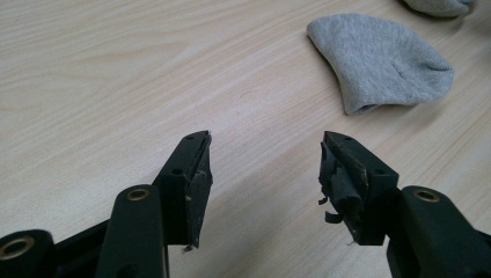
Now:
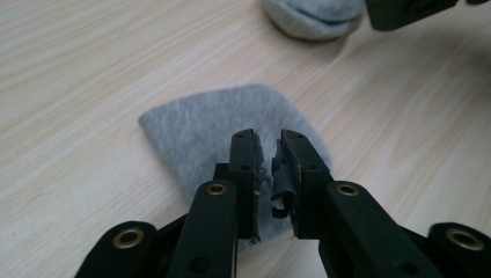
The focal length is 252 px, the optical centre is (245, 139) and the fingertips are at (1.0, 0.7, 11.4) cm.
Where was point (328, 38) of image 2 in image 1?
[449, 16]
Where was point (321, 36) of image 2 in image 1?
[449, 11]
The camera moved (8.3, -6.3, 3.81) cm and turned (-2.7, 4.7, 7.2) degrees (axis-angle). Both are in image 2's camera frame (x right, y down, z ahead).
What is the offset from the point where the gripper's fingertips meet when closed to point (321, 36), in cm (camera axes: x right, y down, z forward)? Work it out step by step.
In image 1: (449, 11)
Lens distortion: small
Without the rotation = (449, 11) rotated by (2.7, -4.7, -7.2) degrees = (404, -19)
Shift in x = 404 - 321 = 83 px
Pixels from centre = 404 - 245 = 159 px
Depth = (focal length * move right - pixels from centre * move ahead) / shift = (252 * 8.3 - 159 * 3.81) / 83 = (2091.6 - 605.79) / 83 = 1485.81 / 83 = 17.9 cm
Right of the camera = (x - centre x) * depth / focal length = (321 - 245) * 17.9 / 252 = 5.4 cm
Down from the camera = (y - centre y) * depth / focal length = (36 - 139) * 17.9 / 252 = -7.3 cm
From the fingertips = (right, down, depth) - fingertips = (5.4, -7.3, 17.9) - (1.0, 0.7, 11.4) = (4.4, -8.0, 6.5) cm
Between the fingers? no
